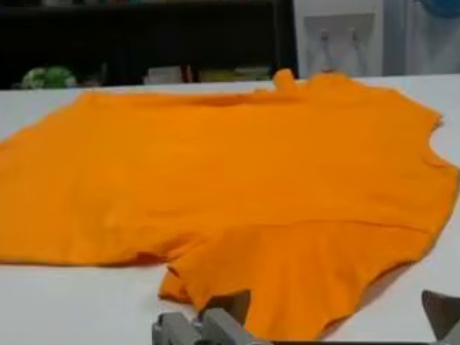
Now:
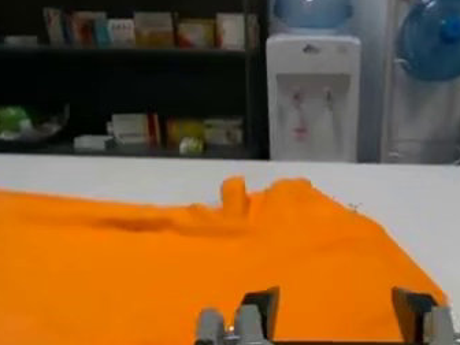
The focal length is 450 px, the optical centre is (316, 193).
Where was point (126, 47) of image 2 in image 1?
[157, 1]
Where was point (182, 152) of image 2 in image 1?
hidden
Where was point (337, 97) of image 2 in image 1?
[362, 37]
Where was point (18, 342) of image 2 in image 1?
[173, 185]
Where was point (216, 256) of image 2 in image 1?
[297, 137]
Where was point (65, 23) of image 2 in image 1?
out of view
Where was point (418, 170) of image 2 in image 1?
[448, 77]
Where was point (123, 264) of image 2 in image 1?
[227, 145]
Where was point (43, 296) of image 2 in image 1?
[176, 163]
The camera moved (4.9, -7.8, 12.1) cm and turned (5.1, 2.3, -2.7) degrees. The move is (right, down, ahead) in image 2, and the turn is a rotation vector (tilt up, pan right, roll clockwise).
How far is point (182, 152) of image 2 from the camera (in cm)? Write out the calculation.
Same point in image 1: hidden, so can't triangulate
Depth by eye: about 167.6 cm
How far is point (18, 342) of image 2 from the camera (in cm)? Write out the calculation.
Same point in image 1: (173, 185)
Lens distortion: small
Corrected for the turn = (173, 185) rotated by (-5.1, -2.3, 2.7) degrees = (152, 218)
Shift in x = 152 - 18 = 134 px
Pixels from centre = 152 - 316 = -164 px
Depth = (focal length * move right - pixels from centre * move ahead) / shift = (450 * 4.9 - (-164) * 12.1) / 134 = (2205 - (-1984.4)) / 134 = 4189.4 / 134 = 31.3 cm
